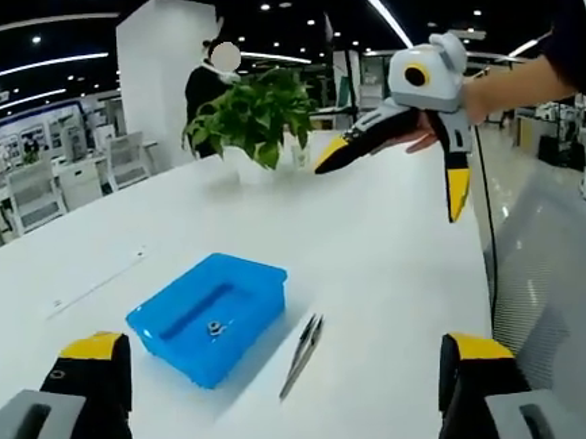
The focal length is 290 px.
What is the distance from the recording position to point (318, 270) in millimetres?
420

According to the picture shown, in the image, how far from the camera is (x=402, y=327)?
295 mm

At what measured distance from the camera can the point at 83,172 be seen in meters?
2.04

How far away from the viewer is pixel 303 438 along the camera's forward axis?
18.7 centimetres

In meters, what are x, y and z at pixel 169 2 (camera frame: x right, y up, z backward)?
(-1.478, 2.641, -2.477)

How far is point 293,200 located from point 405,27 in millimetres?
5441

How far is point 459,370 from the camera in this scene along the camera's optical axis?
0.237 feet

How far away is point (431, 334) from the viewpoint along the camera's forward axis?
277 mm

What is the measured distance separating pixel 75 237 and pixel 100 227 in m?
0.08

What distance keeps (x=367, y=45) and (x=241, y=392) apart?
6094 mm

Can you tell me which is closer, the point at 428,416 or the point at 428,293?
the point at 428,416

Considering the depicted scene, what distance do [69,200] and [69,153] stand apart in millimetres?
992

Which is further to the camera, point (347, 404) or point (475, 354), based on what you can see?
point (347, 404)

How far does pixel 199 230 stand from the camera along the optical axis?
0.58m

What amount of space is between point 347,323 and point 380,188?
495mm

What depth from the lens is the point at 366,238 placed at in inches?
19.52

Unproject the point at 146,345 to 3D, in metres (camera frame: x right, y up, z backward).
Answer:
(-0.159, -0.140, -0.263)

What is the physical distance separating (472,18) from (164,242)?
589.8cm

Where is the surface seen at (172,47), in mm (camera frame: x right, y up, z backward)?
(-1413, 2027, -2715)

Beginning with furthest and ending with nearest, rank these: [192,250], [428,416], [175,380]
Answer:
[192,250], [175,380], [428,416]

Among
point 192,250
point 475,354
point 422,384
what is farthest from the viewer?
point 192,250

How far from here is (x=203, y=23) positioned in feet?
9.84

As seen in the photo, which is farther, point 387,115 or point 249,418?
point 387,115
